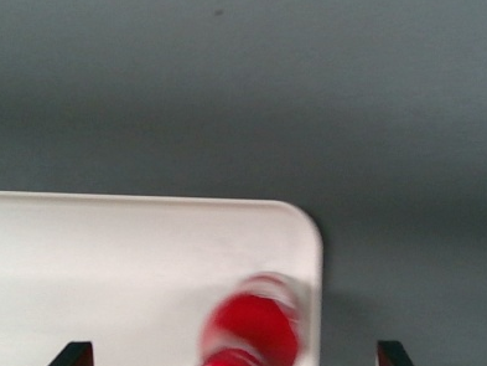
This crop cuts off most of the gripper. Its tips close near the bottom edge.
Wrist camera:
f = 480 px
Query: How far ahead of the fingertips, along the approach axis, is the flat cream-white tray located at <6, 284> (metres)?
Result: 0.192 metres.
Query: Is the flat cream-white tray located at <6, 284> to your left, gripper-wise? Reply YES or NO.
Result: YES.
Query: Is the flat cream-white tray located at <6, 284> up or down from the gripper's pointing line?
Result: Down.
